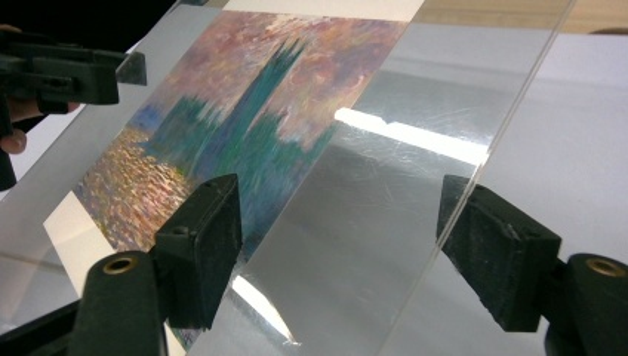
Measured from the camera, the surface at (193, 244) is 0.06 m away.
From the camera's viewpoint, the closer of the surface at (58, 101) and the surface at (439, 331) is the surface at (439, 331).
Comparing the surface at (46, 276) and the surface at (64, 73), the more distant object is the surface at (46, 276).
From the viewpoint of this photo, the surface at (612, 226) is 0.14 m away.
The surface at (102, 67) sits 0.19 m from the camera.
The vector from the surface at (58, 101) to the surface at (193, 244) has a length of 0.21 m.
